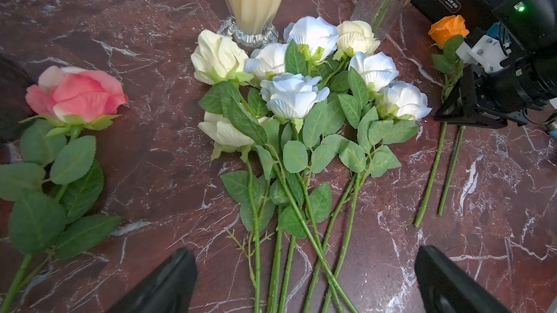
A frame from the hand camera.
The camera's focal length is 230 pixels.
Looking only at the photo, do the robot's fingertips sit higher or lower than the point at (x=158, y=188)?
lower
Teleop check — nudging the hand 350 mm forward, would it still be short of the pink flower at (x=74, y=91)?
no
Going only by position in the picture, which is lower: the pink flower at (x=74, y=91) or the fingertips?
the fingertips
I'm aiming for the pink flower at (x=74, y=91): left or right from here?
left
